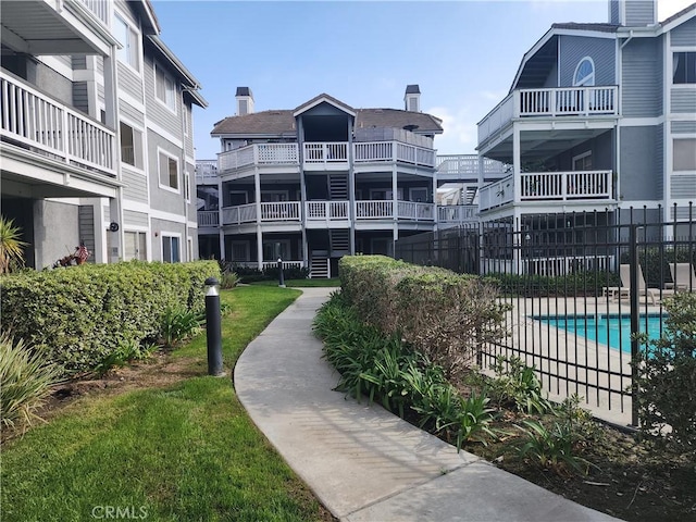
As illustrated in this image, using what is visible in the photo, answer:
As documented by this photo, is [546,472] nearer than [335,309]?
Yes

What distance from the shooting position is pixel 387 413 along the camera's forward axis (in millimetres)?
4645

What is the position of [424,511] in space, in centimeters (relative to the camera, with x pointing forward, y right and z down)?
(293, 50, 165)

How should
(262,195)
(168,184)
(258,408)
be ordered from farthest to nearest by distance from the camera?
(262,195) > (168,184) > (258,408)

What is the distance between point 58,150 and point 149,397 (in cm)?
554

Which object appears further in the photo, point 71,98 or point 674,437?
point 71,98

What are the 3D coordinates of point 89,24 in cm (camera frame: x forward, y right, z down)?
(877, -509, -466)

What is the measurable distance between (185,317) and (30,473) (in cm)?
463

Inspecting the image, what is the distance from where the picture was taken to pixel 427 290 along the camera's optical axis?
5074 mm

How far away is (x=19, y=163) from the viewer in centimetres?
700

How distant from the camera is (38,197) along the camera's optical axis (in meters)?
9.51

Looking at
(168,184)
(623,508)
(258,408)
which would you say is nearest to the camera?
(623,508)

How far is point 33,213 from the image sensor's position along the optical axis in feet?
31.7

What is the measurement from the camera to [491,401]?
4.80m

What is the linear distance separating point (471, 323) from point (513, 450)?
1697 millimetres

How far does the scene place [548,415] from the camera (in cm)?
457

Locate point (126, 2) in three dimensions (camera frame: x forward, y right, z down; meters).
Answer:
(13.32, -6.62, -7.73)

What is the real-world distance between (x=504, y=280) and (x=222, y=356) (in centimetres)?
433

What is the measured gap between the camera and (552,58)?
22.1m

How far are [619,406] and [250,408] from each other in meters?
4.17

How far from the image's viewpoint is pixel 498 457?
12.1ft

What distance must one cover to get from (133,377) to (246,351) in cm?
180

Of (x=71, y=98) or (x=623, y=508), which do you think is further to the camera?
(x=71, y=98)
